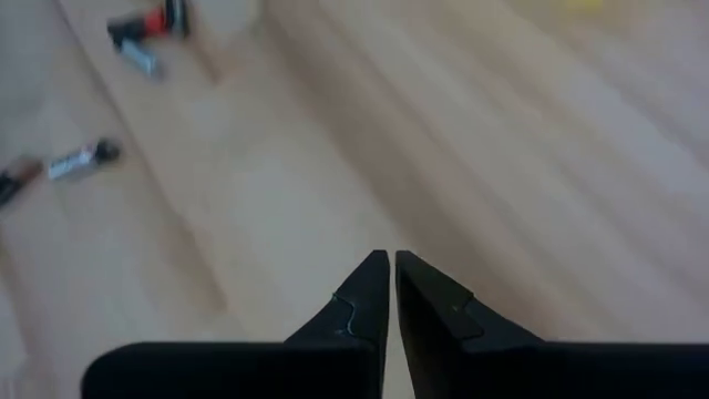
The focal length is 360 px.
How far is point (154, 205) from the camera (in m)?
0.25
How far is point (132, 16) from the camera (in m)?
0.29
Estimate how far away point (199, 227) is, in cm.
23.4
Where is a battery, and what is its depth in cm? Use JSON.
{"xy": [96, 154], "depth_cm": 25.5}
